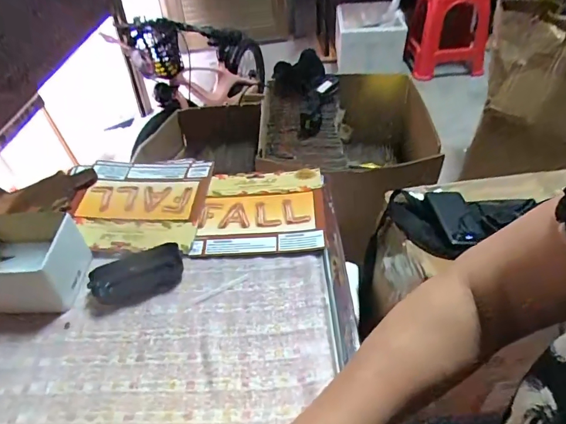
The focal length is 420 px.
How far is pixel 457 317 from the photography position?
1.104 ft

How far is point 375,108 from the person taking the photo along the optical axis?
1.424m

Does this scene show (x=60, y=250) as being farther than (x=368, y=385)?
Yes

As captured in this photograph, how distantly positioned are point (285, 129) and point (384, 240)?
1.994 feet

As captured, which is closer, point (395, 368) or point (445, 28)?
point (395, 368)

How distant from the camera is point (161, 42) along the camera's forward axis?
127.3 centimetres

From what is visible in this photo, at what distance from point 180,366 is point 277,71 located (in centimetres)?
109.2

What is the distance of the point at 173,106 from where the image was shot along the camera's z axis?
148.6 cm

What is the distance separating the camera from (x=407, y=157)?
5.213ft

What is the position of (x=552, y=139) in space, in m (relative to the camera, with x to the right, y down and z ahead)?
(0.908, -0.246, 1.458)

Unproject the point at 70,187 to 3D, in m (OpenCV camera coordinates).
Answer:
(-0.318, -0.036, 0.604)

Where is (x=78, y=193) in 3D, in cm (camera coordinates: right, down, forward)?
(-29.9, -2.7, 59.3)

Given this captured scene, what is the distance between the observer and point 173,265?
50.2 cm

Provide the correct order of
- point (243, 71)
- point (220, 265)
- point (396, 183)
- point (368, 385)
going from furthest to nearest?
point (243, 71) → point (396, 183) → point (220, 265) → point (368, 385)

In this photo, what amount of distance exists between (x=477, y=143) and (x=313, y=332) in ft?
4.181

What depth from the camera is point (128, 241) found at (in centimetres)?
53.7

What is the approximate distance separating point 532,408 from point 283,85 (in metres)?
1.161

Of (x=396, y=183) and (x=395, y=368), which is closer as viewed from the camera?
(x=395, y=368)

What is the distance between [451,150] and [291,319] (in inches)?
72.54

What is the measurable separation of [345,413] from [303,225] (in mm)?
266

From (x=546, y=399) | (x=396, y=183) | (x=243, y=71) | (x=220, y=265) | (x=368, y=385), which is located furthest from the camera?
(x=243, y=71)

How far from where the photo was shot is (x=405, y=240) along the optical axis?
76.0 centimetres

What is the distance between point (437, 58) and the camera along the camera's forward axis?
2573mm
